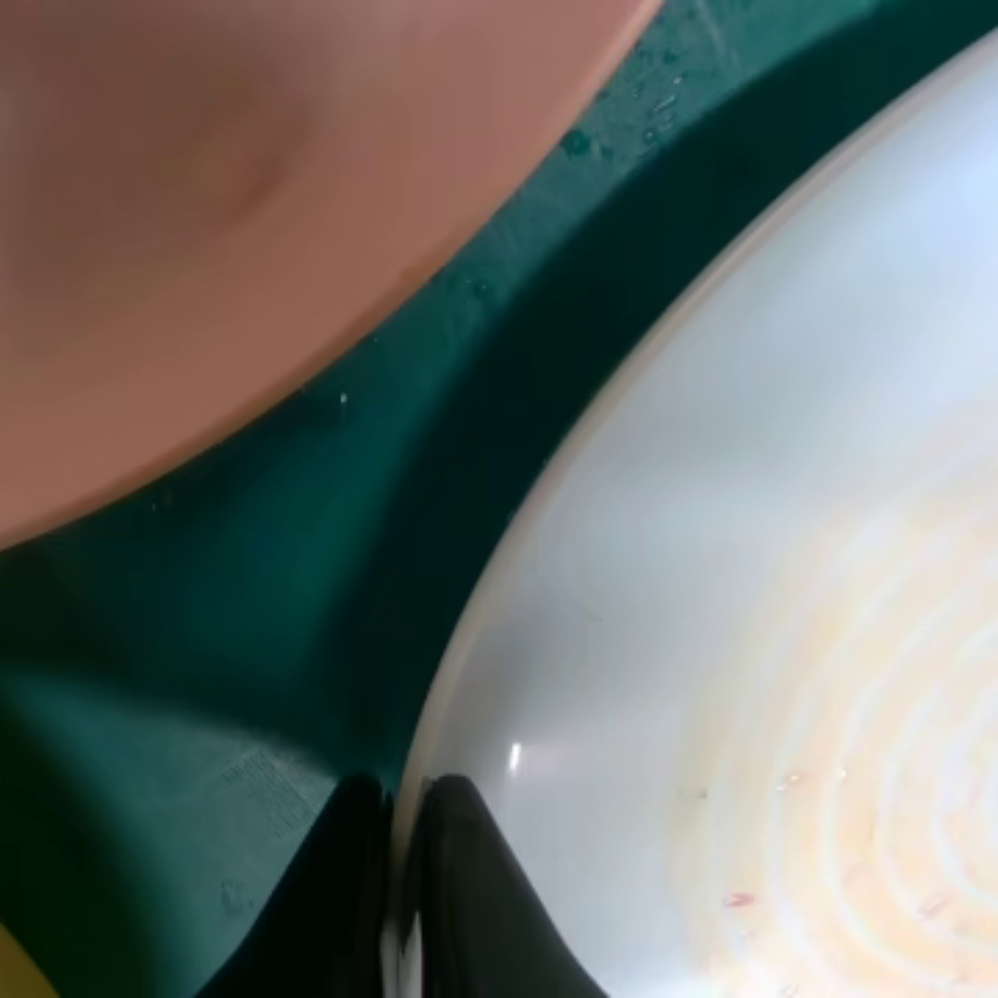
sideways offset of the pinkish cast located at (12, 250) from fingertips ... 3 centimetres left
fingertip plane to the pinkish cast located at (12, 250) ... 1 centimetre
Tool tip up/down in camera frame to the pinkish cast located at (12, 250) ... up
